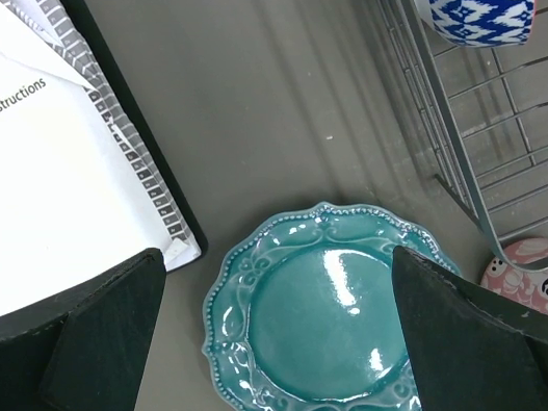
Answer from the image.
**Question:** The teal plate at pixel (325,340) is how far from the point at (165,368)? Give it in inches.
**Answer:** 5.4 inches

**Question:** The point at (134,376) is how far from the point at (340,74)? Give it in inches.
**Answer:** 9.8 inches

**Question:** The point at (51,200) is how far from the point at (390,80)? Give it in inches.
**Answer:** 10.6 inches

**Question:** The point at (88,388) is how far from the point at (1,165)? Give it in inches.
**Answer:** 10.6 inches

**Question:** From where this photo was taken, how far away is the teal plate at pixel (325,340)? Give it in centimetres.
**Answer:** 32.8 centimetres

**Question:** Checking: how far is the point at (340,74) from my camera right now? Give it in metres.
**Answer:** 0.300 metres

